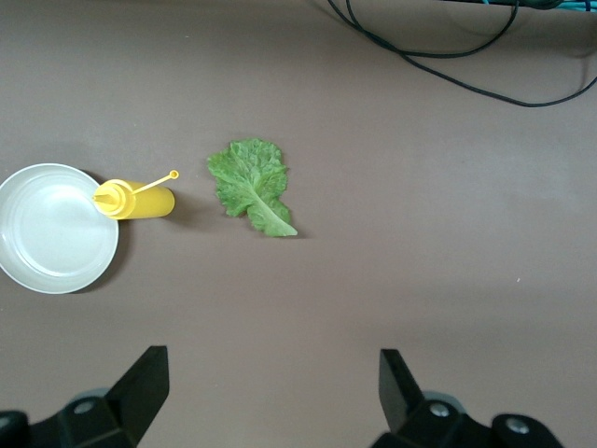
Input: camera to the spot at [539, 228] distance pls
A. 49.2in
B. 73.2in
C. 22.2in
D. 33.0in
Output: C
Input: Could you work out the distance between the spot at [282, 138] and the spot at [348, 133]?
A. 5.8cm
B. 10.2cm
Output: B
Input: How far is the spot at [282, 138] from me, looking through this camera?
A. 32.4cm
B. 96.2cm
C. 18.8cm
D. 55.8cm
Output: D
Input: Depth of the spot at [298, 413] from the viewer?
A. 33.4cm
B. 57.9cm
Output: B
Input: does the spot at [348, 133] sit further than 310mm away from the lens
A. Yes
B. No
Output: A
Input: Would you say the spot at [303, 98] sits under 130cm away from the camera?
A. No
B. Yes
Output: B
